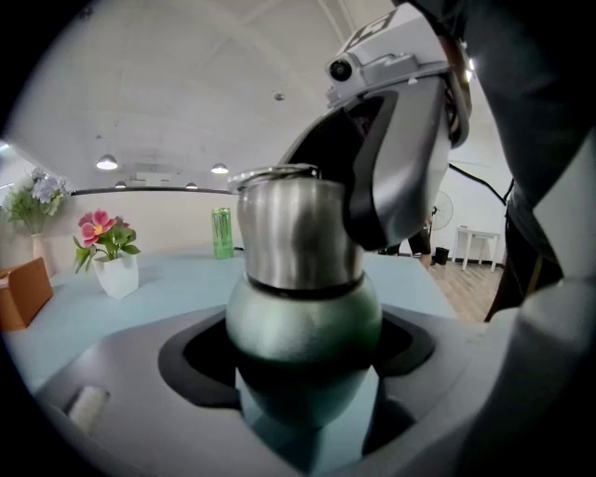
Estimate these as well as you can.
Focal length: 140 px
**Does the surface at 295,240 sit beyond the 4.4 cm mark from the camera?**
Yep.

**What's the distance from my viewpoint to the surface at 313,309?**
6.3 cm.

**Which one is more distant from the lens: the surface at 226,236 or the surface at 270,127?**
The surface at 270,127.

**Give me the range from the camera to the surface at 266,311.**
6.5 cm.

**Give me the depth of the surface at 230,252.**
40.0 cm.

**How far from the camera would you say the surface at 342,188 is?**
6.2 cm.

